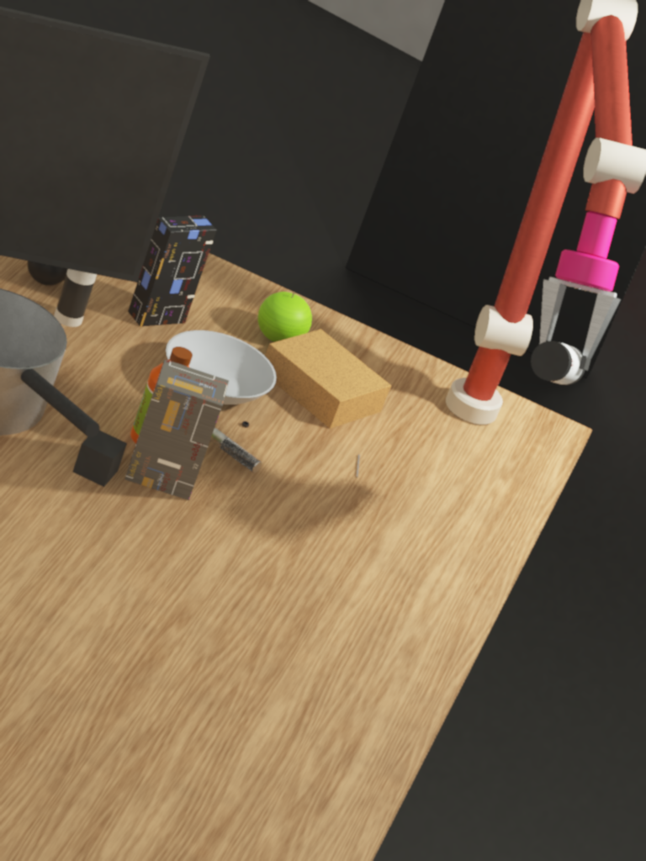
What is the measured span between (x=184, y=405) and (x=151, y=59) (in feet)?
1.584

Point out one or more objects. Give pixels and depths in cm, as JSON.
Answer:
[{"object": "box", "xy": [326, 378], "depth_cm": 379.6}]

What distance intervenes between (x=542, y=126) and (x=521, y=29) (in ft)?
0.699

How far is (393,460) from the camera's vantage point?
3.767 m

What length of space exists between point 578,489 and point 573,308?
49.7 cm

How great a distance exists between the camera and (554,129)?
3.762 meters

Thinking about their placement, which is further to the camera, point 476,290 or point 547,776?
point 476,290

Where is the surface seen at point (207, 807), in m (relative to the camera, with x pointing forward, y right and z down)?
(3.022, -0.137, 0.445)

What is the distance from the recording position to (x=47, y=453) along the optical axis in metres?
3.508

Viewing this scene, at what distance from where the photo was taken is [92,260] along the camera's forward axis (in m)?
3.684

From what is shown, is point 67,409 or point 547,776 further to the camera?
point 547,776

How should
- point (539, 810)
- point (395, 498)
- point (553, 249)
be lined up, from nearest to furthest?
point (395, 498), point (539, 810), point (553, 249)

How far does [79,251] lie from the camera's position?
3.673 metres

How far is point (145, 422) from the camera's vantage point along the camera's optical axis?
3.462 metres

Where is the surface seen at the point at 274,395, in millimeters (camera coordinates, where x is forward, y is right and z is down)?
(3811, -72, -52)

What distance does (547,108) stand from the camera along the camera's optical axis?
5326 millimetres

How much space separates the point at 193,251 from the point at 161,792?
41.46 inches

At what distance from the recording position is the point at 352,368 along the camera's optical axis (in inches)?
151.32
